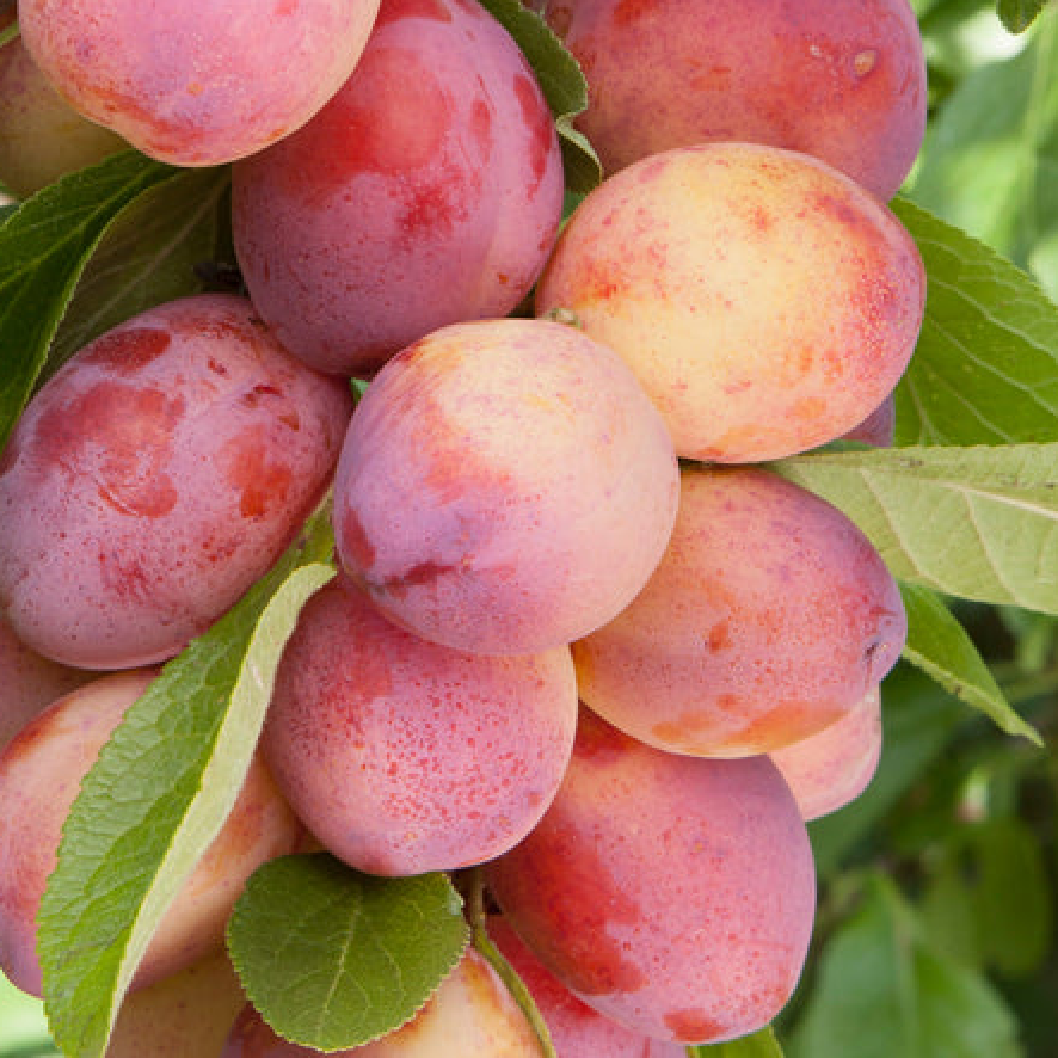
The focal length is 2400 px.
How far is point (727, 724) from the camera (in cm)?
29.9
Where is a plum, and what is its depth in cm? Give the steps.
Location: (404, 189)
Opposite edges: (299, 357), (500, 27)
Size in the image = √((500 − 299)² + (357 − 27)²) = 386 px
Physical size ≈ 4.7 cm
Depth = focal length × physical size / size in the image = 2400 × 4.7 / 386 = 29.2 cm
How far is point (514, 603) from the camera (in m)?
0.27
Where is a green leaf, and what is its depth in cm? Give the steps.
Location: (342, 946)
Opposite edges: (232, 954), (466, 939)
Size in the image = √((466 − 232)² + (954 − 939)²) = 234 px
Physical size ≈ 2.9 cm
Depth = focal length × physical size / size in the image = 2400 × 2.9 / 234 = 29.7 cm
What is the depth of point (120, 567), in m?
0.30
